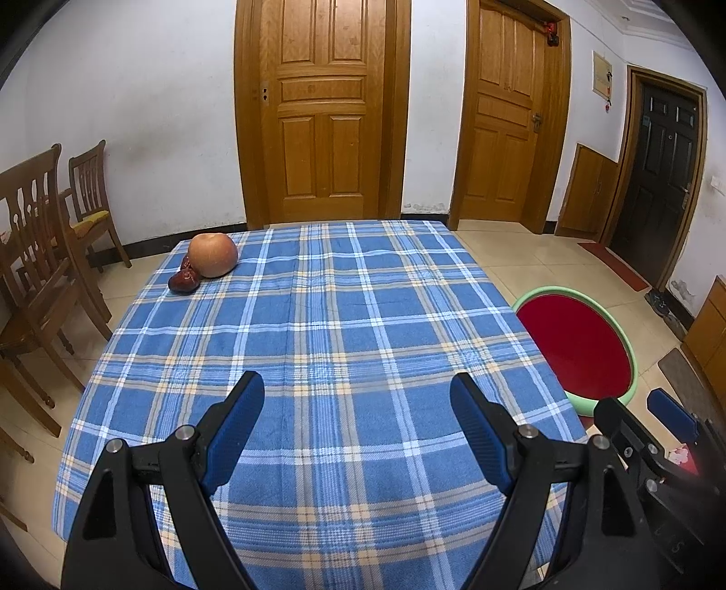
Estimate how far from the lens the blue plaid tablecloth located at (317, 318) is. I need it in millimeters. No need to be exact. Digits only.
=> 311
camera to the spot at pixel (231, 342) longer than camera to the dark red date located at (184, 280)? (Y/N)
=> N
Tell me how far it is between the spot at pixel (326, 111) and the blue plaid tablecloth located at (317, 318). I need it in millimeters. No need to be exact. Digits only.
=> 1638
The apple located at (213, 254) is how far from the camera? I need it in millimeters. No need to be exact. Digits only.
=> 345
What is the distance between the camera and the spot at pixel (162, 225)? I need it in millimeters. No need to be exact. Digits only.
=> 1455
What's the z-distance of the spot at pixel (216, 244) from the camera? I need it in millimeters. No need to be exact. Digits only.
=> 349
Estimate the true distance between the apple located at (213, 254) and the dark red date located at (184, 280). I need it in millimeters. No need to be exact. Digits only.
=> 56
